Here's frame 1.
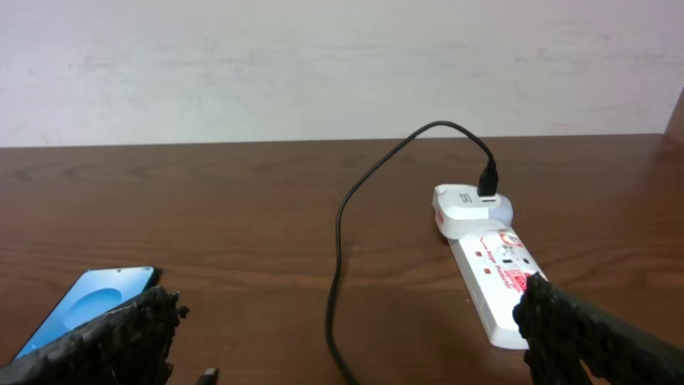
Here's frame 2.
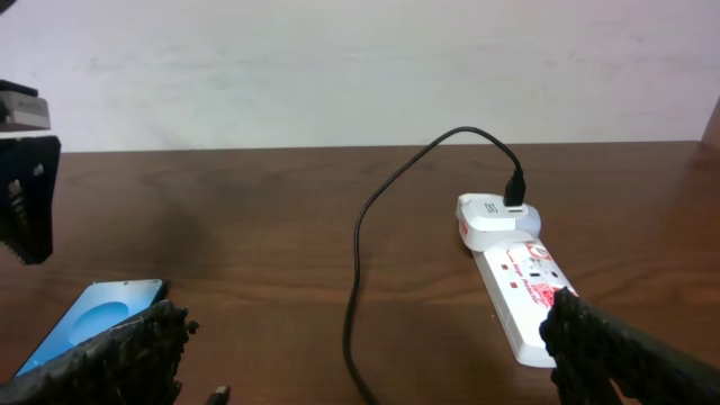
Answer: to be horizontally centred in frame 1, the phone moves right.
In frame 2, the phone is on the left.
